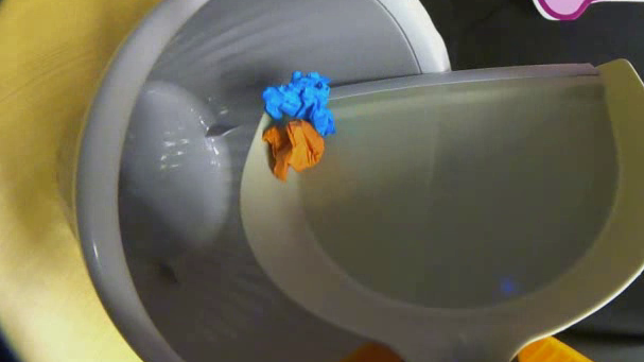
### Depth check: is the spot at (454, 175) in front of the spot at (490, 32) from the camera's point of view?
Yes

### Which is at less depth: the spot at (302, 221) or the spot at (481, 356)? Reply in plain English.
Should be the spot at (481, 356).

### The spot at (572, 90) or the spot at (621, 246): which one is nearer the camera? Reply in plain English.
Should be the spot at (621, 246).

### Looking at this photo, what's the depth of the spot at (432, 279)? Reply in plain English.
Roughly 14.8 centimetres.

